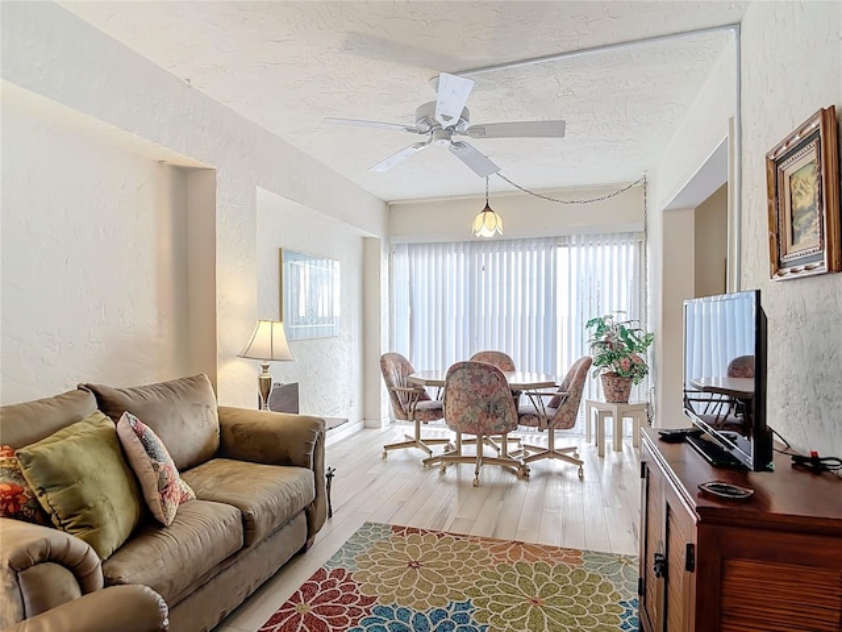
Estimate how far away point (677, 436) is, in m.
1.753
